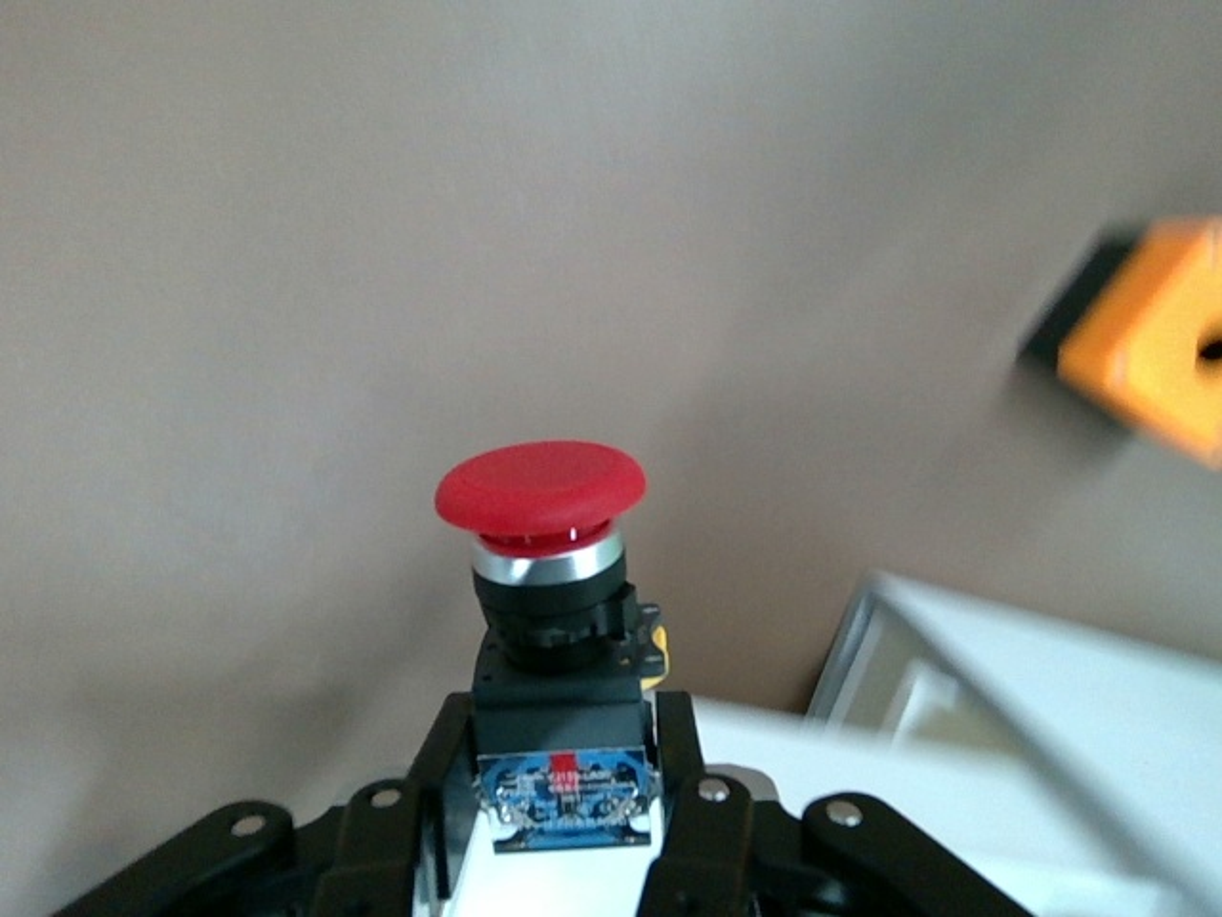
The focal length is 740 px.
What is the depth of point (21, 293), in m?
0.324
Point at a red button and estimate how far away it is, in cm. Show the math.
Pixel: (531, 497)
Opposite edges: (436, 498), (640, 498)
Apparent size = 640 - 436 = 204 px
Real size ~ 3.9 cm
Distance from the camera = focal length * real size / apparent size = 740 * 3.9 / 204 = 14.1 cm
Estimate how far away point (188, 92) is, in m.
0.306
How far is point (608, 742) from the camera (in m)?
0.140
